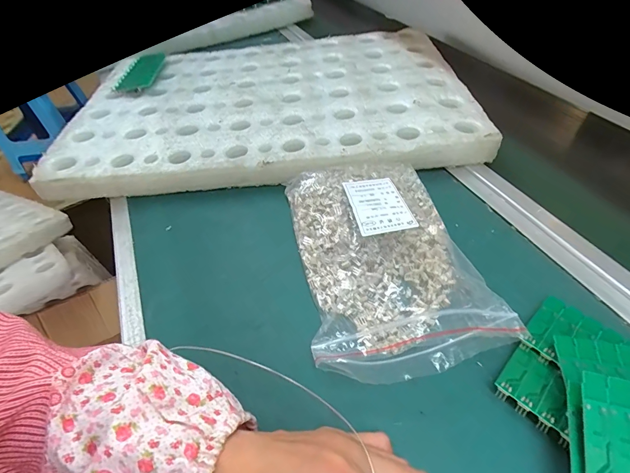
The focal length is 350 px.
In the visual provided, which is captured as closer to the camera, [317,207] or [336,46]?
[317,207]

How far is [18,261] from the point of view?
0.588 m

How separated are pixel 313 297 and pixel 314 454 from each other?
145 millimetres

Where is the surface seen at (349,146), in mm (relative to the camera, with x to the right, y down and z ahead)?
(41, -108, 420)

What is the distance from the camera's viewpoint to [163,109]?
0.554 m

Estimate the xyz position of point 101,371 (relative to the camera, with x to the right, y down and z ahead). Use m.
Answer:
(-0.145, 0.092, 0.238)

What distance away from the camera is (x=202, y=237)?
1.226ft

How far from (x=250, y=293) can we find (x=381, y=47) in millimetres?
516

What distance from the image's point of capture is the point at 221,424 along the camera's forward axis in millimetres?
205

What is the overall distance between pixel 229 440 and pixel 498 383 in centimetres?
18.4

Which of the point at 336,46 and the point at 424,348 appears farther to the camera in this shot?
the point at 336,46

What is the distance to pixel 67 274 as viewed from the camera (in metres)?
0.588

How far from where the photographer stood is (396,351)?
27.7 cm

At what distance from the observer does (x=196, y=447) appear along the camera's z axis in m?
0.190

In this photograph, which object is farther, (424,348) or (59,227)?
(59,227)

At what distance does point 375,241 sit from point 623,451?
216mm

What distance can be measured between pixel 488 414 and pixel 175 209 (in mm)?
368

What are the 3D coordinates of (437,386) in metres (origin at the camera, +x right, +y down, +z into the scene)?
(0.089, 0.109, 0.255)

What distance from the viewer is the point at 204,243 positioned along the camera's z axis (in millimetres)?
369

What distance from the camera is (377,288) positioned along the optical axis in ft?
1.037

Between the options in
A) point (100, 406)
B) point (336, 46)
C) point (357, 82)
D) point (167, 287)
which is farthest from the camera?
point (336, 46)

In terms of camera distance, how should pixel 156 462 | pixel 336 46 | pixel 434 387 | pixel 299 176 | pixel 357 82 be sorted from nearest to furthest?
pixel 156 462 < pixel 434 387 < pixel 299 176 < pixel 357 82 < pixel 336 46

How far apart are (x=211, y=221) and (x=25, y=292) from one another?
0.406 m
